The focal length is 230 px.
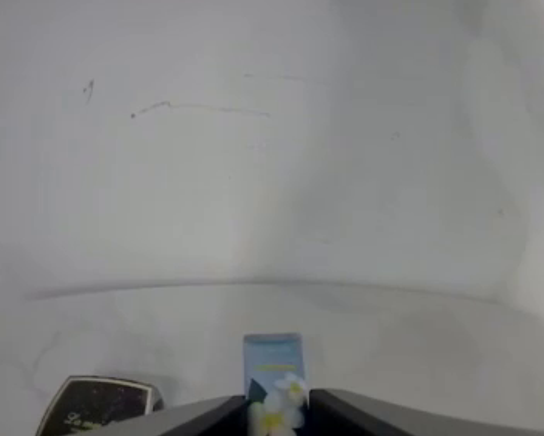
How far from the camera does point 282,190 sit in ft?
0.762

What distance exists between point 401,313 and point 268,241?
0.518 feet

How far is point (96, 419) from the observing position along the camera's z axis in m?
0.066

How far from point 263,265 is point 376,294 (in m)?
0.131

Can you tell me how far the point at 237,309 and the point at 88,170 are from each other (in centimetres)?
21.4

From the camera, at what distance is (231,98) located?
0.214 m

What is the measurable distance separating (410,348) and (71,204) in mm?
373

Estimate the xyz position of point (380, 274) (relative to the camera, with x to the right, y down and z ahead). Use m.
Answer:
(0.127, 0.061, 0.252)

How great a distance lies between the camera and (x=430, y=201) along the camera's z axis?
239 millimetres

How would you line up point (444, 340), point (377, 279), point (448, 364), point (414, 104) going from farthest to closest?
point (377, 279) → point (414, 104) → point (444, 340) → point (448, 364)

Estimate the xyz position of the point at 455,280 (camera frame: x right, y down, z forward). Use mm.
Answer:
(242, 68, 256)

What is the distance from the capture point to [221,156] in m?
0.223

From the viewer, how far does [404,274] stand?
25.3 centimetres

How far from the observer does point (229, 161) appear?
0.224 m

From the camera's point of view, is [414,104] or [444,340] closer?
[444,340]

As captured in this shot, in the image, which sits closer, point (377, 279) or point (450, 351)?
point (450, 351)

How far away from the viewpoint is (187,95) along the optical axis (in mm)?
210

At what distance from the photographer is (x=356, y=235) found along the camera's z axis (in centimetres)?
24.4

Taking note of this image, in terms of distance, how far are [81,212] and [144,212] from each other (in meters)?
0.081

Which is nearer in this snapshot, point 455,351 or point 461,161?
point 455,351

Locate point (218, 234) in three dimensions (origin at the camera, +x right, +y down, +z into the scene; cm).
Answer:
(-5.4, 1.5, 23.6)

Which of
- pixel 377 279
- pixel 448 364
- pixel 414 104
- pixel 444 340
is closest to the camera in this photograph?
pixel 448 364

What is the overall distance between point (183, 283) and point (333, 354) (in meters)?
0.175
